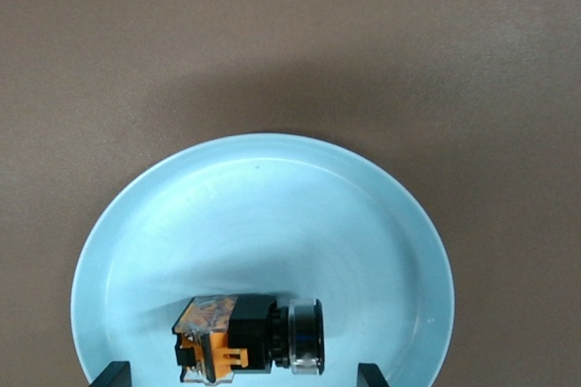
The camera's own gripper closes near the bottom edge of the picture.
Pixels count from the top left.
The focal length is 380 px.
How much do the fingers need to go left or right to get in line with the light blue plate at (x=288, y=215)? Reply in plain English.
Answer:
Measured left/right from the fingertips, the light blue plate at (x=288, y=215) sits 2.0 cm to the right.
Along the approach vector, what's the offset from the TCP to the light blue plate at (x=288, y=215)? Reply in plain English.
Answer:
The remaining forward travel before the fingers are even with the light blue plate at (x=288, y=215) is 2.7 cm.
